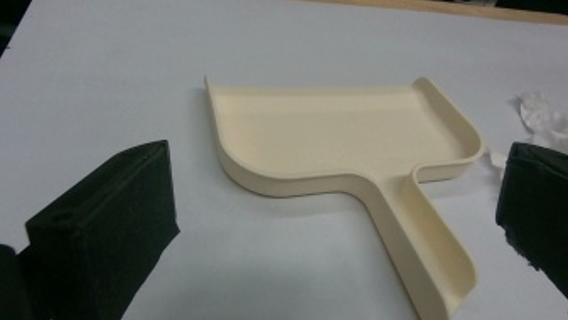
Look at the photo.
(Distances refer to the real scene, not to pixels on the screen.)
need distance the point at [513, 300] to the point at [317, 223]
about 10.1 cm
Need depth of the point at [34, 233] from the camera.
about 6.3 cm
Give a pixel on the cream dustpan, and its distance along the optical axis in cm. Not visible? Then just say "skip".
[349, 140], 23.6 cm
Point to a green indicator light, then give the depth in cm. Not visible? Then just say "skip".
skip
